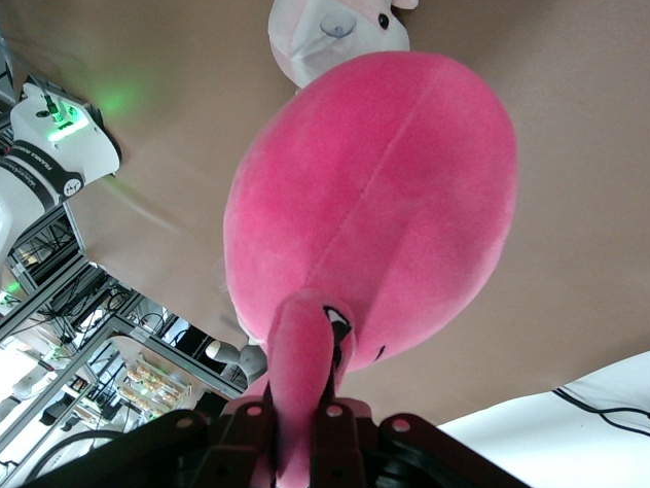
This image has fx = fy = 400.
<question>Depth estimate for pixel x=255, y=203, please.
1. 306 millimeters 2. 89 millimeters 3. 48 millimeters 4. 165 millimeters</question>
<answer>4.</answer>
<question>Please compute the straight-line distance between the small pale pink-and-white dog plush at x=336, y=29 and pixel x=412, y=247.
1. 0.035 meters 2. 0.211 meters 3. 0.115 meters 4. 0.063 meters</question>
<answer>2.</answer>
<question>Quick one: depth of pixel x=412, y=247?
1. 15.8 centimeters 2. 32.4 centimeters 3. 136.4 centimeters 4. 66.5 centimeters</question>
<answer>1.</answer>
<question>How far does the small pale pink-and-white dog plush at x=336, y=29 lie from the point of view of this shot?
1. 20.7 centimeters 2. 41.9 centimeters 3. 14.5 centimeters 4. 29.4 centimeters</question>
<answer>4.</answer>
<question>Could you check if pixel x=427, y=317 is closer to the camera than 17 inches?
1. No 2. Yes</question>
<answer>2.</answer>
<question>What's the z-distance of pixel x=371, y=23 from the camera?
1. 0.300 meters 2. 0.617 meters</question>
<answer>1.</answer>
